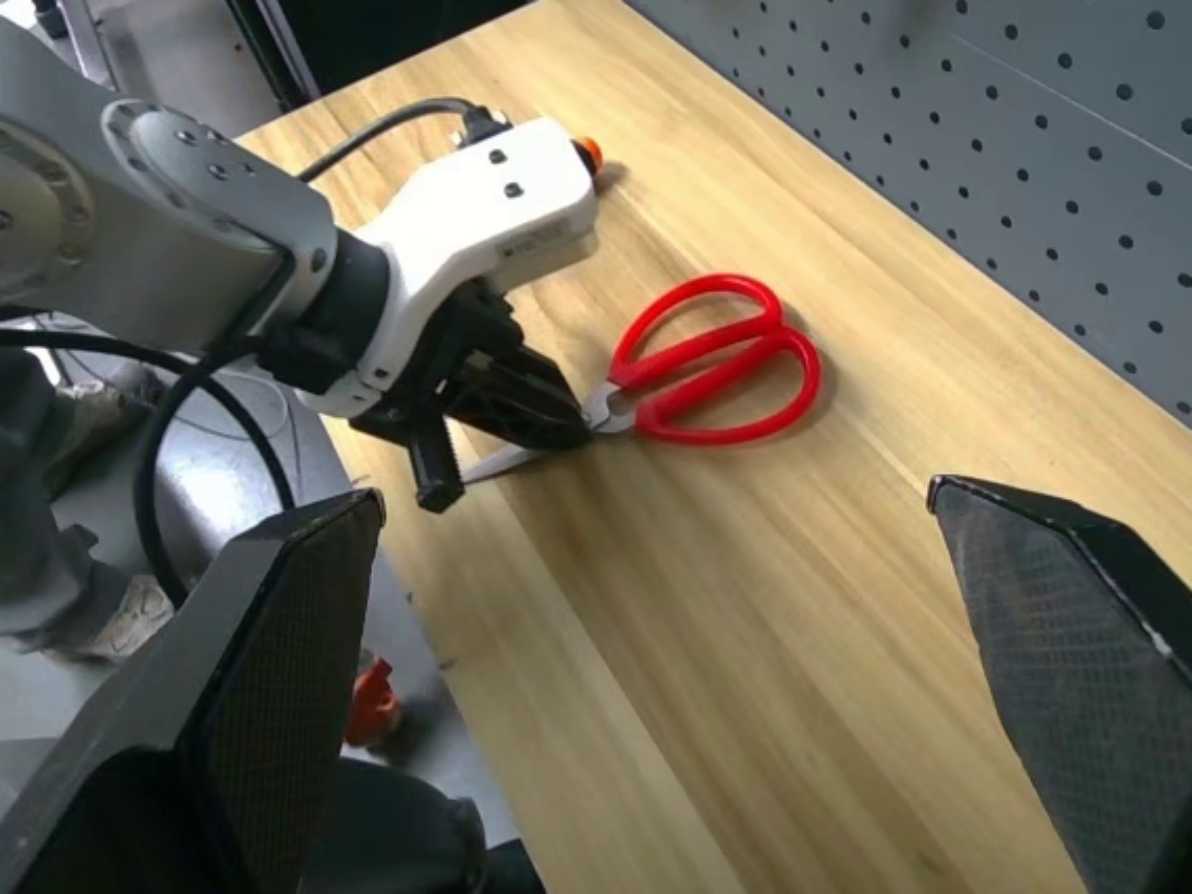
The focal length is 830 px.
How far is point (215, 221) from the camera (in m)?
0.22
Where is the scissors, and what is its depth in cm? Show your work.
Pixel: (632, 372)
Endpoints: (617, 347), (821, 373)
Apparent size = √((821 - 617)² + (373 - 347)²) = 206 px
Actual size ≈ 9.1 cm
Depth = focal length × actual size / apparent size = 830 × 9.1 / 206 = 36.7 cm
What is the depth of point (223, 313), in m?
0.23
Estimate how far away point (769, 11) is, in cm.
41.8
